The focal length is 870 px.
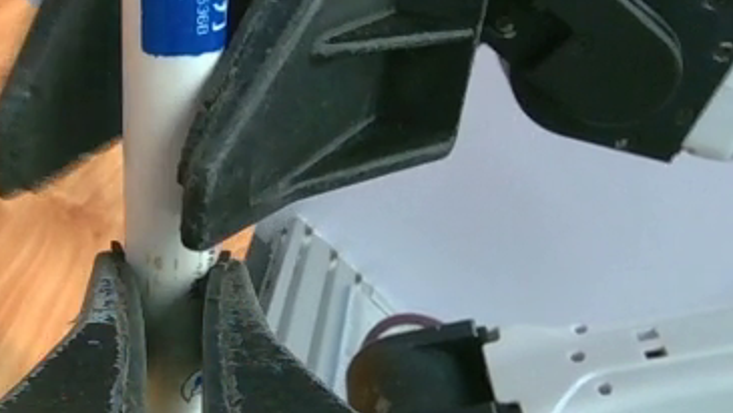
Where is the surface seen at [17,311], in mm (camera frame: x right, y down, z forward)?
(-171, 52, 404)

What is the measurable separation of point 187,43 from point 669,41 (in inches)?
7.30

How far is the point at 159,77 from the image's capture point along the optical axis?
115 mm

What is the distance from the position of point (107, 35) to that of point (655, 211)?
618mm

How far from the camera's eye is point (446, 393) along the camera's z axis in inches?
15.32

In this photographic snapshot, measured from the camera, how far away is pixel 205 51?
115 mm

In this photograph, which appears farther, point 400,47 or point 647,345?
point 647,345

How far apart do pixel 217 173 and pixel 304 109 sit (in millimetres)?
26

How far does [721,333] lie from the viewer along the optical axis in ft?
1.276

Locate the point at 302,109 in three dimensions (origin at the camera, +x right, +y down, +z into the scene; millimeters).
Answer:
(-10, -15, 134)

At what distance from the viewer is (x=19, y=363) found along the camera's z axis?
1.271ft

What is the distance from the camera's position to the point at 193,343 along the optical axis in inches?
4.01

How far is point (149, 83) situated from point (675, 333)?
0.325 m

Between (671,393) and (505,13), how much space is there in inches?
7.70

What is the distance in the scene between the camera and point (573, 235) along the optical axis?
0.718 m

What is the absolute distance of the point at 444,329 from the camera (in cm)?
41.4

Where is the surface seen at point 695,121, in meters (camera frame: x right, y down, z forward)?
(0.099, -0.027, 0.291)

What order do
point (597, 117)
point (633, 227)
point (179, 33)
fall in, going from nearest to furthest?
point (179, 33) → point (597, 117) → point (633, 227)

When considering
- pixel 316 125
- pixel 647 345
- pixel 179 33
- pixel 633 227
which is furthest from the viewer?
pixel 633 227

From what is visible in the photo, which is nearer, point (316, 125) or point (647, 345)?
point (316, 125)

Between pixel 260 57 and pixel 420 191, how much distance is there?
1.955 ft

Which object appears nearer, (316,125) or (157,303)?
(157,303)

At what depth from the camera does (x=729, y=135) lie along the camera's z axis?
0.297m
